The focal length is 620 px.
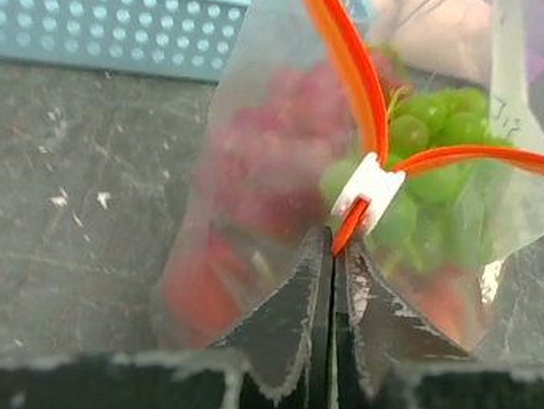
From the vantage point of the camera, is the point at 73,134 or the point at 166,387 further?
the point at 73,134

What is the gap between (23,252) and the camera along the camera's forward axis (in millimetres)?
351

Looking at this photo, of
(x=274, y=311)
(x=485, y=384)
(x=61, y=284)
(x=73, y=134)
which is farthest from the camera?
(x=73, y=134)

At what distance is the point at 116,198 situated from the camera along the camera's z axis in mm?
394

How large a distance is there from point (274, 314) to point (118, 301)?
0.270 metres

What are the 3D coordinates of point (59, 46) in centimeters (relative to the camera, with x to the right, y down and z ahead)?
(-14.5, -10.9, 43.7)

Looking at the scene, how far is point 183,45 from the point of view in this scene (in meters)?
0.455

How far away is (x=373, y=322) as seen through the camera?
0.293 ft

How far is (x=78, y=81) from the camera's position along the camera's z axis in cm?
44.9

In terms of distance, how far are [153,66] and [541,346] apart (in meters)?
0.343

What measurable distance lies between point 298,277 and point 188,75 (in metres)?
0.393

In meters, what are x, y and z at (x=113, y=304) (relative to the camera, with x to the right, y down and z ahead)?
(-0.083, 0.053, 0.347)

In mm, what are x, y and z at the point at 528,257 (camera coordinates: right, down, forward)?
(204, 42, 478)

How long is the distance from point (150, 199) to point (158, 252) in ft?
0.131

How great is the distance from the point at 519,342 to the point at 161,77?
323 mm

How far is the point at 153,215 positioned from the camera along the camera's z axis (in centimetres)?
39.4

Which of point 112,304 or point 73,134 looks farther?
point 73,134

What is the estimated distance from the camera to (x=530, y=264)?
0.472 meters

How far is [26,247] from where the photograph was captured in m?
0.353

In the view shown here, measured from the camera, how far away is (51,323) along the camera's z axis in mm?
330

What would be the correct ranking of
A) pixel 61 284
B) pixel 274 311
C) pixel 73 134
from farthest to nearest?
pixel 73 134
pixel 61 284
pixel 274 311

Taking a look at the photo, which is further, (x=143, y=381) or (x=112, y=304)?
(x=112, y=304)

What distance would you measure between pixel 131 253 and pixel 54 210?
51 mm
